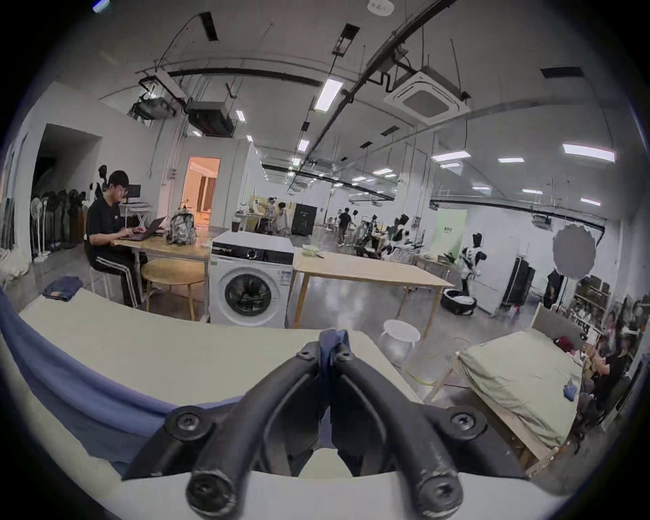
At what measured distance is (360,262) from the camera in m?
2.000

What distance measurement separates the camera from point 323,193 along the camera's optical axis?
7.412 metres

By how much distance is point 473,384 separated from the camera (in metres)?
0.885

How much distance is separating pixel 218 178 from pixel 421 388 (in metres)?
6.713

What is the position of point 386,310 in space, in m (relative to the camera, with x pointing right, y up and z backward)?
(0.972, -0.803, -2.895)

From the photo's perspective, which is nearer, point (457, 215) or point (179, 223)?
point (179, 223)

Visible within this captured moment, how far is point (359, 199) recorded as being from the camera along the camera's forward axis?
7.398 metres

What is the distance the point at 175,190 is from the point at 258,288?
600.6 cm

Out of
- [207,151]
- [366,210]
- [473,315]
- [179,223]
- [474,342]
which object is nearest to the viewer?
[179,223]

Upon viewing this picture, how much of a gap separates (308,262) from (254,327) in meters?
0.785

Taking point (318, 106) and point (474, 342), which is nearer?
point (474, 342)

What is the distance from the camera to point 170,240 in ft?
4.175

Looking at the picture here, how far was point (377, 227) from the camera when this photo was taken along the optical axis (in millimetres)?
6706

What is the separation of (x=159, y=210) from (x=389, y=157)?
8239 mm

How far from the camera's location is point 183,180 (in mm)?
4726

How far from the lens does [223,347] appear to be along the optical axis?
660 mm

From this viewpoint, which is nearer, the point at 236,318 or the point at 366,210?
the point at 236,318

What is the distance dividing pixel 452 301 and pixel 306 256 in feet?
9.604

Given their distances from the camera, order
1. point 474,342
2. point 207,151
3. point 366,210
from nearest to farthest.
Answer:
point 474,342, point 207,151, point 366,210

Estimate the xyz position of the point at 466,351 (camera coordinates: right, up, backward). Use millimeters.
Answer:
(1071, -694, -1087)

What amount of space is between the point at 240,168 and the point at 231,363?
6080 millimetres

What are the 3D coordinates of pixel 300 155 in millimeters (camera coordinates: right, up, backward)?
(-1043, 4459, -7412)

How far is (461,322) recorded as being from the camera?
2722mm
